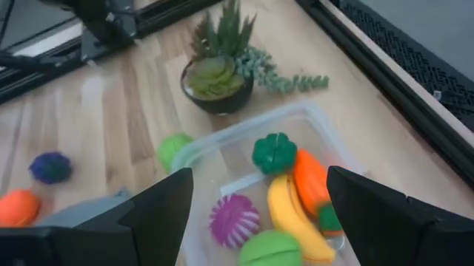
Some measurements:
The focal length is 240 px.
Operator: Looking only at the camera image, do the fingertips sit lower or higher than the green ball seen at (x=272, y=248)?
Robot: higher
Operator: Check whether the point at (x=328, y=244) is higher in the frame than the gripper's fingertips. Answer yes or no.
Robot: no
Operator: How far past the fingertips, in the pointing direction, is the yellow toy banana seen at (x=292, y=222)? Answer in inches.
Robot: 3.6 inches
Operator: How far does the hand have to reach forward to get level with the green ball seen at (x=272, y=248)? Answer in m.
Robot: 0.061 metres
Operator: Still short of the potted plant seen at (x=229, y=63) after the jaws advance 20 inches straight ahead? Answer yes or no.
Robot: no
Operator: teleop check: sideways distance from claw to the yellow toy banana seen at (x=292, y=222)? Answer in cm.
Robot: right: 4.2 centimetres
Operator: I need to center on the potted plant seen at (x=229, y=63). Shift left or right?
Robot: left
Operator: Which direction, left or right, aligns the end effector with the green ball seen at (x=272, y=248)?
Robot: right
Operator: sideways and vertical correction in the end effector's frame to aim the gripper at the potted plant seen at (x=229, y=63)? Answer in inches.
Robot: left: 0.8 inches and up: 1.3 inches
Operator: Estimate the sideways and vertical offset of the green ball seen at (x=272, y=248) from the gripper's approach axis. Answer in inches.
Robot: right: 0.7 inches and down: 4.2 inches
